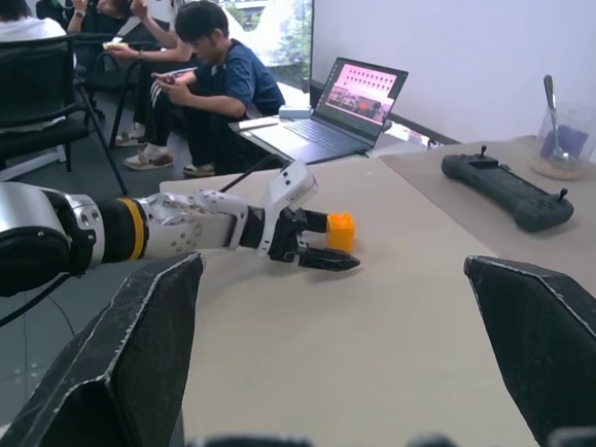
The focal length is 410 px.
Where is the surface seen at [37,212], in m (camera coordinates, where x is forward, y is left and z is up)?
(0.295, 0.188, 0.008)

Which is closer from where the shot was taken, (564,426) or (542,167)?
(564,426)

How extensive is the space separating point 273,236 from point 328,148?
2.602 ft

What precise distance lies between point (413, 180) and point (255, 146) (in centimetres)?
67.8

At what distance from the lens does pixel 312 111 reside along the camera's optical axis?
1.437 m

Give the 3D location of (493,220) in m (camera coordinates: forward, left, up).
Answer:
(0.578, -0.281, 0.003)

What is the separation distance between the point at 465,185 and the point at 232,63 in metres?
1.177

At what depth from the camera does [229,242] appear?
44.0 centimetres

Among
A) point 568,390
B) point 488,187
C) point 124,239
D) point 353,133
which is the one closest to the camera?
point 568,390

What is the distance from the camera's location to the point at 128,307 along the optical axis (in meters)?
0.069

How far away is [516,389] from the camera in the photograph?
0.267ft

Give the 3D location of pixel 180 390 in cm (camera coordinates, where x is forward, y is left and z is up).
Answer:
(8.1, 2.3, -3.3)

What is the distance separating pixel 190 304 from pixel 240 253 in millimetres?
410

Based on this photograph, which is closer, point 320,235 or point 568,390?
point 568,390

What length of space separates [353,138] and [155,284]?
123.4 cm

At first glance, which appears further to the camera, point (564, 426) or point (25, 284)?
point (25, 284)

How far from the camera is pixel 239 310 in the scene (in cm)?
41.5

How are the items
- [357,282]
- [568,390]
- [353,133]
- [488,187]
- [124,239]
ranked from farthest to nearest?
[353,133] > [488,187] > [357,282] > [124,239] > [568,390]

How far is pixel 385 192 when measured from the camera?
648mm

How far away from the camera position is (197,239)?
0.411 metres

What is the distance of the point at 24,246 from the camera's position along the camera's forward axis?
0.911 feet

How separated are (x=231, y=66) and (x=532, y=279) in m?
1.641

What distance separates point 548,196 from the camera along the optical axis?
57.2 cm
